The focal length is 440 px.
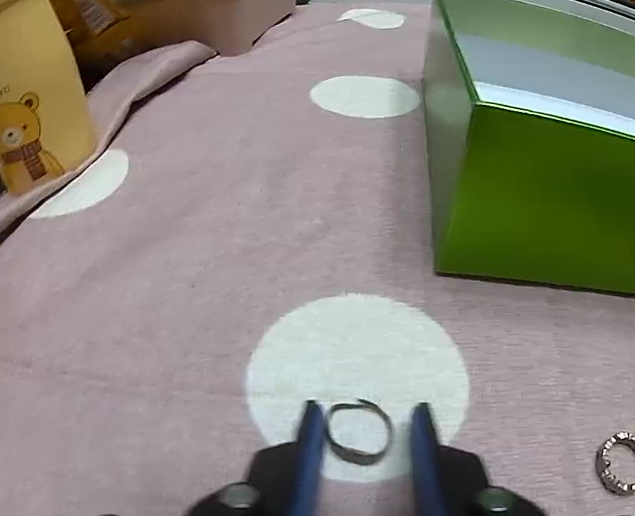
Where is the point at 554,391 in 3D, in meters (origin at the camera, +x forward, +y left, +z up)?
(0.129, -0.080, -0.044)

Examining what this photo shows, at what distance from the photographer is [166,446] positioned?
0.121 metres

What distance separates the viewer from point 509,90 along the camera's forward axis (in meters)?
0.291

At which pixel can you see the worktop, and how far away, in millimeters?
(194, 293), 163 millimeters

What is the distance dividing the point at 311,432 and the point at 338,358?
0.039 meters

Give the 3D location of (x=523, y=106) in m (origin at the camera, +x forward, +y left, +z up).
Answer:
(0.274, -0.141, 0.110)

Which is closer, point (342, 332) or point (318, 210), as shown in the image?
point (342, 332)

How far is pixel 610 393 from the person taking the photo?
0.412ft

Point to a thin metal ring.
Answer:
(359, 431)

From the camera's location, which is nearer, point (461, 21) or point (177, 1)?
point (461, 21)

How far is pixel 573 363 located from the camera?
5.35 inches

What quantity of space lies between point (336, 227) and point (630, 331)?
13.2 cm

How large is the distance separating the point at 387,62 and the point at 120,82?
0.668ft

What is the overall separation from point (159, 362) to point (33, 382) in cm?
5.4

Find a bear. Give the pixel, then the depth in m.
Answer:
[21,85], 0.182 m

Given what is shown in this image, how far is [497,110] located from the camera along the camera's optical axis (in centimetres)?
11.4

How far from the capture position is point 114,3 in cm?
27.5

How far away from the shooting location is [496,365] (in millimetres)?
138

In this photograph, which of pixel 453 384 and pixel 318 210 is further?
pixel 318 210

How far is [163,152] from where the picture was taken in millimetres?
235
